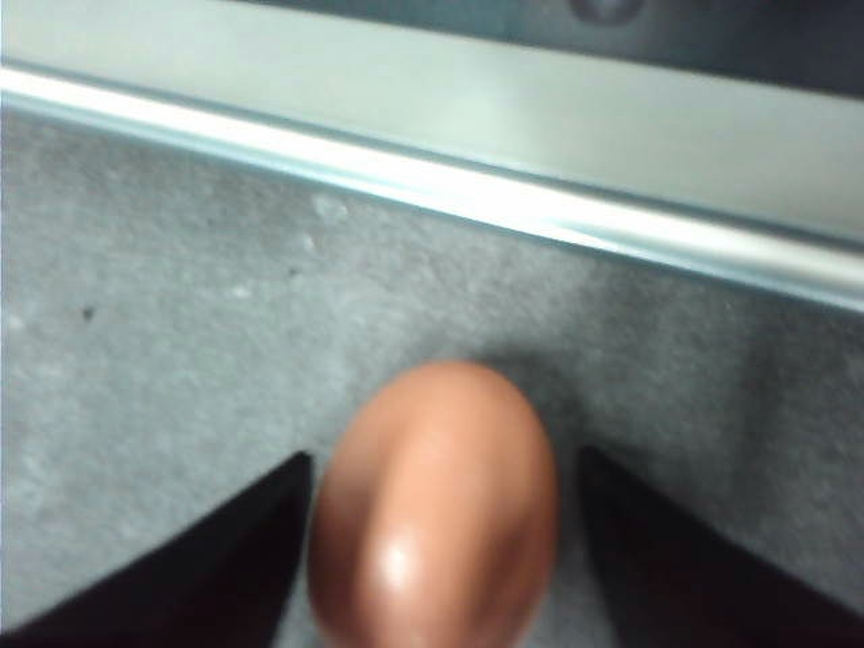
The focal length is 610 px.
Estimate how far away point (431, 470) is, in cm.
9.3
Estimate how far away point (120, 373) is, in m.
0.153
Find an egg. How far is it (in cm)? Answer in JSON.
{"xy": [436, 513], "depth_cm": 9.0}
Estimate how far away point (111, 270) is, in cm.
16.2
